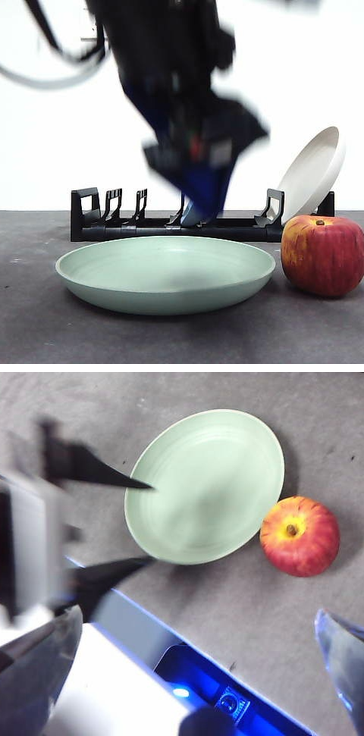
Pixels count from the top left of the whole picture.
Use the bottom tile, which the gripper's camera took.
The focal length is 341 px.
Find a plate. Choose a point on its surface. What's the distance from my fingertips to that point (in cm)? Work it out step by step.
Where the fingertips would meet: pixel (201, 618), depth: about 13.4 cm
Plate: pixel (207, 486), depth: about 42.3 cm
Forward = object depth - fingertip depth = 42.3 - 13.4 = 28.9 cm
Right of the fingertips: about 0.7 cm
Down from the fingertips: about -10.8 cm
Straight-line distance = sqrt(forward^2 + right^2 + down^2) = sqrt(28.9^2 + 0.7^2 + (-10.8)^2) = 30.9 cm
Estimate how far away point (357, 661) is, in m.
0.105
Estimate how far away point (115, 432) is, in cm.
51.9
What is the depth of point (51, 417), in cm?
59.3
